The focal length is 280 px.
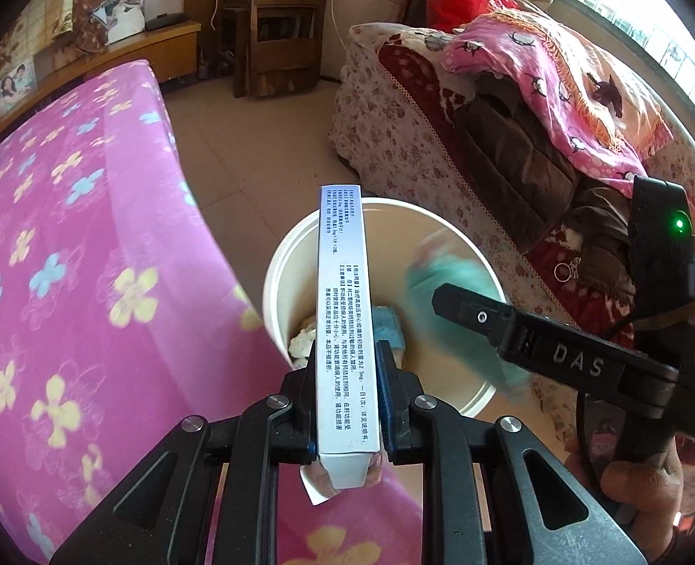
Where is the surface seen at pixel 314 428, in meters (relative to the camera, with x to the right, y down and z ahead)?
(-0.010, 0.042, 0.073)

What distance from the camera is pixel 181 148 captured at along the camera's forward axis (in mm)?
802

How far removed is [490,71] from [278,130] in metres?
0.82

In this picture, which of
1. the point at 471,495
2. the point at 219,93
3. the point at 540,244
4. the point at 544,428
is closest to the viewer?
the point at 471,495

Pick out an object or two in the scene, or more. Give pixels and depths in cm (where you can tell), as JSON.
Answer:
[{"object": "long white medicine box", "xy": [342, 267], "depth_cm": 9.8}, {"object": "cloth", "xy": [449, 276]}, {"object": "cream bin", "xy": [280, 267], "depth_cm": 25.4}, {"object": "wooden shelf", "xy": [280, 34]}]

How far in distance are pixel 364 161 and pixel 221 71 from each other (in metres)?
1.15

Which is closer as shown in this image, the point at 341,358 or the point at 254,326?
the point at 341,358

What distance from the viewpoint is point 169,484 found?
4.2 cm

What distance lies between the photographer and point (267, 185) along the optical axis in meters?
0.79

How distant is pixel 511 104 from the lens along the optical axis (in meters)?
0.34

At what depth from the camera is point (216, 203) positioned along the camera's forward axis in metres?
0.72

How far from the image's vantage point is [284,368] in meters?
0.14

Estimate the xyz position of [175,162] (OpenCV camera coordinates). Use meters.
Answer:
(-0.146, -0.102, 0.192)

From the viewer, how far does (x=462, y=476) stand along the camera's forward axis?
4.8cm

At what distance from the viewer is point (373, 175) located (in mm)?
772

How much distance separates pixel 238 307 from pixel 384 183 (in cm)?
68.7

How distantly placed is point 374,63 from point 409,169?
0.29 m

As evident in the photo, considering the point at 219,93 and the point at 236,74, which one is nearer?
the point at 236,74
